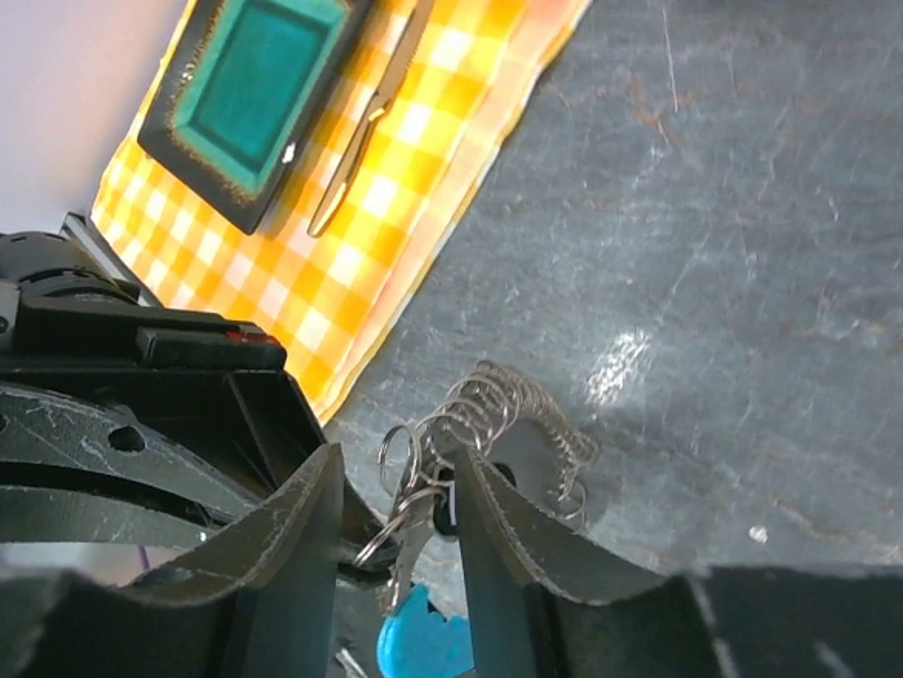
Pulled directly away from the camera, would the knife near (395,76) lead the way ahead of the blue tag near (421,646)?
yes

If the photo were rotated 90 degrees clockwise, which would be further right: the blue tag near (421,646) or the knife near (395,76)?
the knife

